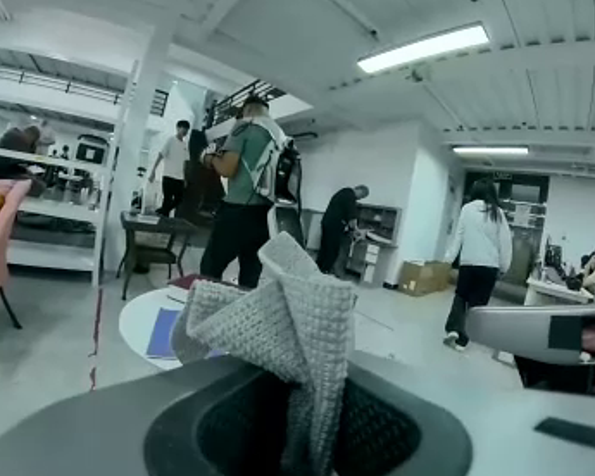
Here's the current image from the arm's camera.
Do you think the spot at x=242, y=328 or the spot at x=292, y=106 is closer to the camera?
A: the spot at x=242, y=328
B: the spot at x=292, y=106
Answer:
A
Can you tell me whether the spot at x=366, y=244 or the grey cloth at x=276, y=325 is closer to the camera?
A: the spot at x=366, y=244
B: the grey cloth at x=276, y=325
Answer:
B
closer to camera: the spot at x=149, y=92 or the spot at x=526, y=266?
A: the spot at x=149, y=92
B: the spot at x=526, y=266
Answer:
A
